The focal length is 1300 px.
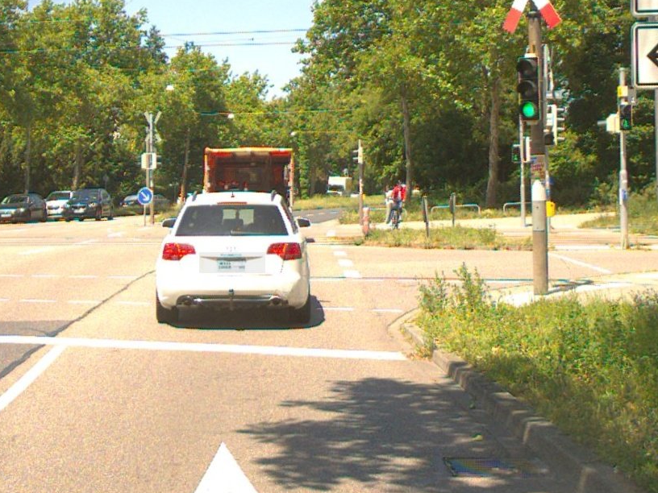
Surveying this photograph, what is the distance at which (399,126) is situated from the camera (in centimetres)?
7116

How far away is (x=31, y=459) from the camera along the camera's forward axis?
7333mm

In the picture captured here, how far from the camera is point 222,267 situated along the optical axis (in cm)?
1365

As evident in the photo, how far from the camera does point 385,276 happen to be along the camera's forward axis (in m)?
20.5

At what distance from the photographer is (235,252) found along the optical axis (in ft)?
45.0

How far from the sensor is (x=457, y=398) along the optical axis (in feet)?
31.7

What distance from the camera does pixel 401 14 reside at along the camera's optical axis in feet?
201

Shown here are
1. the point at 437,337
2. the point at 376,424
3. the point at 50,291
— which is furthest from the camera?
the point at 50,291

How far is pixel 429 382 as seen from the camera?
1045cm

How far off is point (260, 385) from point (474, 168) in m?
60.4

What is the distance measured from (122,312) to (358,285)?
456 cm

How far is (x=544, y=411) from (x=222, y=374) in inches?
126

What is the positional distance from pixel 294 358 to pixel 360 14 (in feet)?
171

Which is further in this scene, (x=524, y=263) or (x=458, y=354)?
(x=524, y=263)

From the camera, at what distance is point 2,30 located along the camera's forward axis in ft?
229

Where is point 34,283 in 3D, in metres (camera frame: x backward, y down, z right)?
(-20.17, 0.55, -4.62)

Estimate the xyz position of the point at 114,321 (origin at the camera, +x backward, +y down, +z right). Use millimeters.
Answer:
(-14818, 813, -2459)

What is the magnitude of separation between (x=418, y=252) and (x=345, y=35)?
124 ft

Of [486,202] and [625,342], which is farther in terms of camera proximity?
[486,202]

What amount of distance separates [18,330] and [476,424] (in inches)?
265

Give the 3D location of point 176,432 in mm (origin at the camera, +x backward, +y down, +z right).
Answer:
(-8063, 1100, -942)

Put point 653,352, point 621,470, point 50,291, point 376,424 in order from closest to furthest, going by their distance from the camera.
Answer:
1. point 621,470
2. point 376,424
3. point 653,352
4. point 50,291

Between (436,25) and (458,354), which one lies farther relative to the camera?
(436,25)
